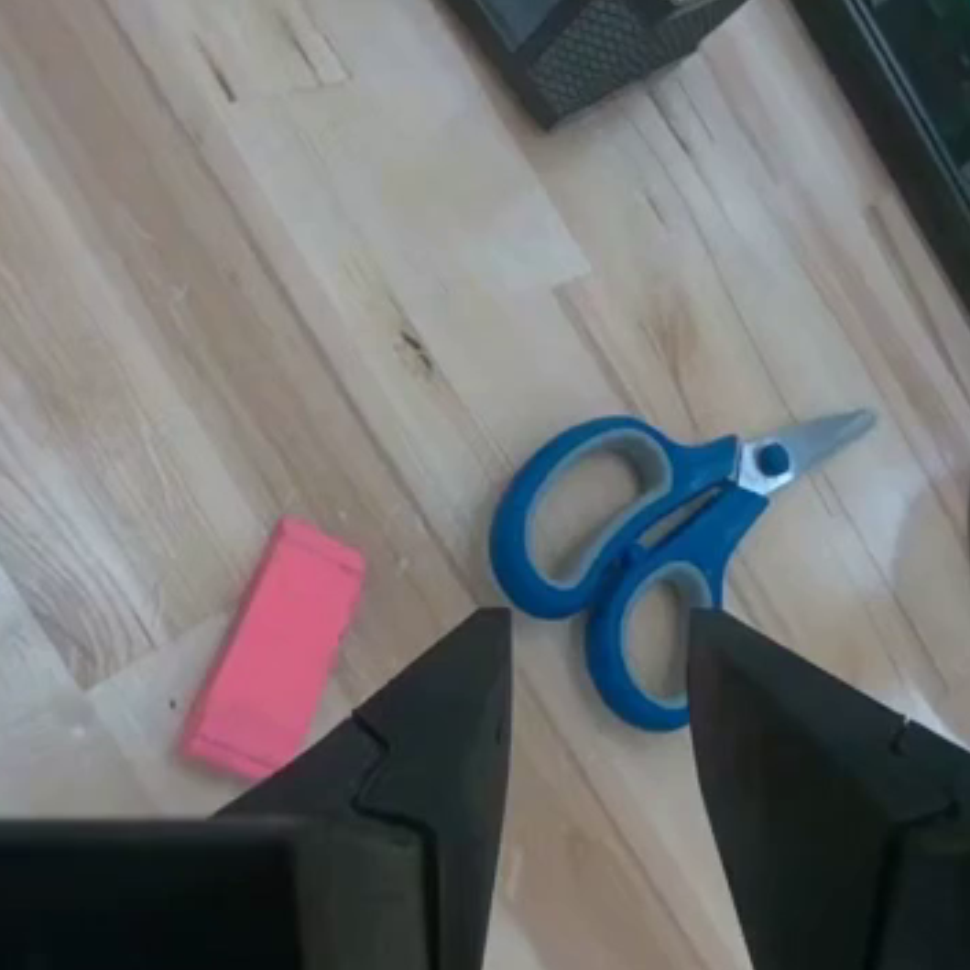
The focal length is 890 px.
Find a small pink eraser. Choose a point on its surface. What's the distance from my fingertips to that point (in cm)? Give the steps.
Where the fingertips would meet: pixel (602, 638), depth ≈ 10.9 cm
Small pink eraser: pixel (254, 710), depth ≈ 15.9 cm
Forward = object depth - fingertip depth = 15.9 - 10.9 = 5.0 cm
Right of the fingertips ≈ -5.7 cm
Down from the fingertips ≈ 2.1 cm
Total distance = √(forward² + right² + down²) = √(5.0² + (-5.7)² + 2.1²) = 7.9 cm
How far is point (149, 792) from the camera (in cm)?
14.9
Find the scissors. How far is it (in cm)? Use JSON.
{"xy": [729, 471], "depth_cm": 25.6}
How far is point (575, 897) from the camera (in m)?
0.19
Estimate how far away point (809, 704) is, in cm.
7.8
